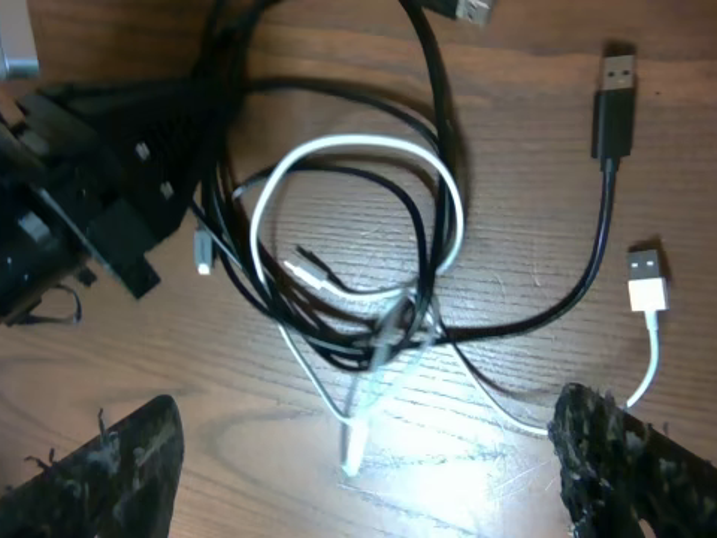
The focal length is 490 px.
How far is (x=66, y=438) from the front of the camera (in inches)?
14.88

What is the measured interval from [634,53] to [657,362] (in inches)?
5.37

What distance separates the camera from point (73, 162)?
6.34 inches

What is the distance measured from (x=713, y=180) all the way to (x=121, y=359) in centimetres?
35.0

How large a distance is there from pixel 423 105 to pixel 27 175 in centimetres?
15.9

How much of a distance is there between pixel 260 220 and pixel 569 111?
0.160 metres

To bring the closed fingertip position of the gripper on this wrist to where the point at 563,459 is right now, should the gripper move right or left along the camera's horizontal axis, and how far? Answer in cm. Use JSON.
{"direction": "right", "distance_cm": 3.5}

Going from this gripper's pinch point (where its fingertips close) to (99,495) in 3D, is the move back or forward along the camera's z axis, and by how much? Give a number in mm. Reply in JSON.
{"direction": "back", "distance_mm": 26}

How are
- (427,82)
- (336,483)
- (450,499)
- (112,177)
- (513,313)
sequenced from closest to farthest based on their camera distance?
1. (112,177)
2. (427,82)
3. (513,313)
4. (450,499)
5. (336,483)

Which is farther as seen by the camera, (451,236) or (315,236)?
(315,236)

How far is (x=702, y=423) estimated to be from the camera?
0.226m

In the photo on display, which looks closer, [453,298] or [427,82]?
[427,82]

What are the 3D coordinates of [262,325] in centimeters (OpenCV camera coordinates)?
(-5.7, 3.3, 28.6)

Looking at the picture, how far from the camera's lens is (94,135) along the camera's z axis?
16.9cm

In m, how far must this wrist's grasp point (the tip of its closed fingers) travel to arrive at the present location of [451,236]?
0.156

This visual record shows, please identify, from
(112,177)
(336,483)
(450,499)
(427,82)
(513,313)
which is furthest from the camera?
(336,483)

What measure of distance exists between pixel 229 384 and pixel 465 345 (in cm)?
15.3

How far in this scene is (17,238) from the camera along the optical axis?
17.2 centimetres

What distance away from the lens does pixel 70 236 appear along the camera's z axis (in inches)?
7.08

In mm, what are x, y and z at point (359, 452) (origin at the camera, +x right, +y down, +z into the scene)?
(0, 110, 292)

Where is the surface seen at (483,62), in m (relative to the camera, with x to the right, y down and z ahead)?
(0.054, -0.089, 0.208)

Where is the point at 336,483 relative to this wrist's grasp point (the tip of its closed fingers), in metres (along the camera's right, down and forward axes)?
(-0.013, 0.101, 0.210)

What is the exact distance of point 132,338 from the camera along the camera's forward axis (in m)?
0.323

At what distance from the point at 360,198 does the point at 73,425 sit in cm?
29.8

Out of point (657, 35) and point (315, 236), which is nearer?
point (657, 35)

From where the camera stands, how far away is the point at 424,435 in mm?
275

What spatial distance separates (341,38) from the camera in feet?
0.732
